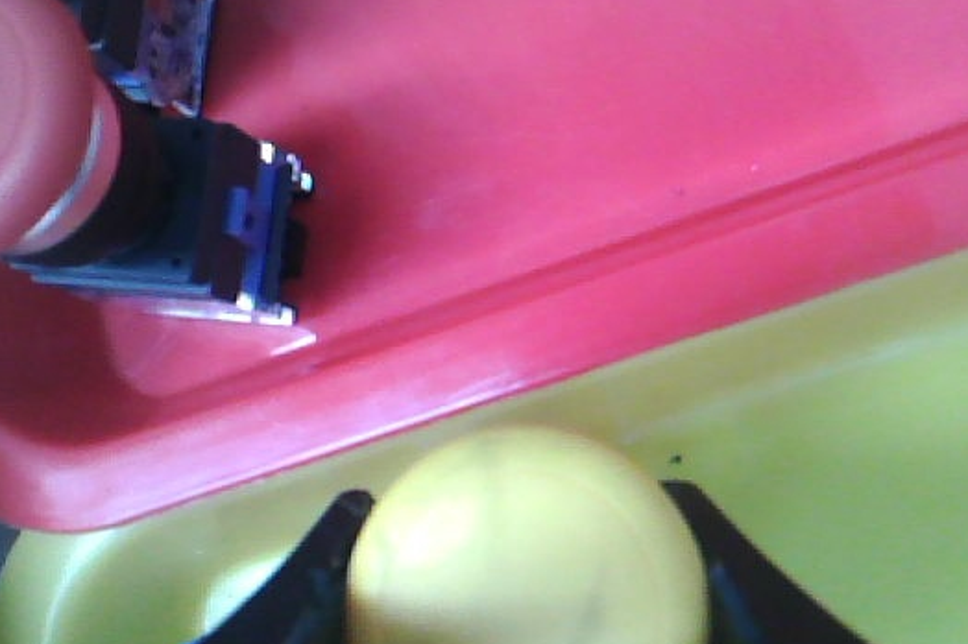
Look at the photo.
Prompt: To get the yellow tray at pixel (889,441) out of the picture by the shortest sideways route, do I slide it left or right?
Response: Right.

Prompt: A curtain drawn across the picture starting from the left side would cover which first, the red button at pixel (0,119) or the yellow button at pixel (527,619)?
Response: The red button.

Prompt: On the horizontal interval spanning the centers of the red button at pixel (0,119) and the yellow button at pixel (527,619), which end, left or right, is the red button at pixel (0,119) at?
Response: Left.

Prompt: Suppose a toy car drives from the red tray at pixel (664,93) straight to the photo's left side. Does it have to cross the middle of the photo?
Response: Yes.

